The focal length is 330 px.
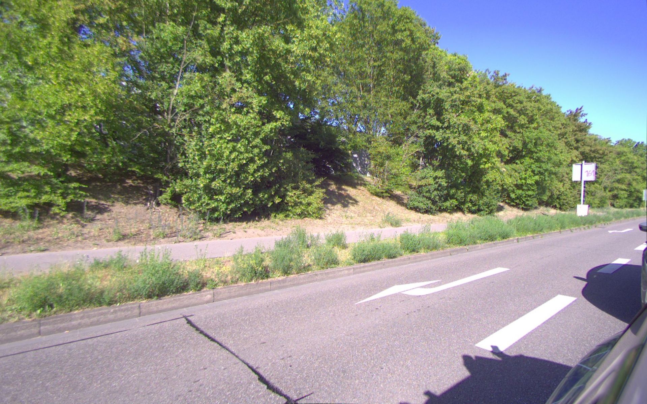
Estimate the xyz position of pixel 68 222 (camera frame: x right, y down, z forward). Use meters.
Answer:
(-6.29, 0.58, 8.40)

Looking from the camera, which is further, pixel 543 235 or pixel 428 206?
pixel 428 206

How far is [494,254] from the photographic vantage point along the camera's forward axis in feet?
31.2

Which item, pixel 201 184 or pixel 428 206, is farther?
pixel 428 206

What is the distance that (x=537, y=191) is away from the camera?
1087 inches

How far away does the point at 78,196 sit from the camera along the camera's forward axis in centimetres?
945

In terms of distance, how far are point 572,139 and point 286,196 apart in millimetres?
35648

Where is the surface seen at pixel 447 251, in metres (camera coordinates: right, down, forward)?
(3.62, 1.45, 9.44)

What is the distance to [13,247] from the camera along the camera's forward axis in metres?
6.85

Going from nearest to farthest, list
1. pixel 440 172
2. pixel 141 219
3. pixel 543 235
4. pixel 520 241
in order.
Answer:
pixel 141 219, pixel 520 241, pixel 543 235, pixel 440 172

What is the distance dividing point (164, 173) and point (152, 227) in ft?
8.73

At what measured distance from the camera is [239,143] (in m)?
10.1

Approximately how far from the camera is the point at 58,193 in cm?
841

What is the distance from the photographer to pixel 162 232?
8707 mm

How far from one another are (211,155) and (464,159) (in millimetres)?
15004

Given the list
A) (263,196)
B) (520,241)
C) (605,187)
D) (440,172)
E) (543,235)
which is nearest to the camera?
(263,196)

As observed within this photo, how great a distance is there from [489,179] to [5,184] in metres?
22.5

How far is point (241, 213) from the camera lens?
1166cm

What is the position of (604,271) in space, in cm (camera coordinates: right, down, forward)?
(618, 153, 724)

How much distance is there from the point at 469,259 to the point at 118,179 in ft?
36.4

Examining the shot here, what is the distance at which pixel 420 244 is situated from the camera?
8663mm

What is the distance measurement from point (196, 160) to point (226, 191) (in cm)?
125
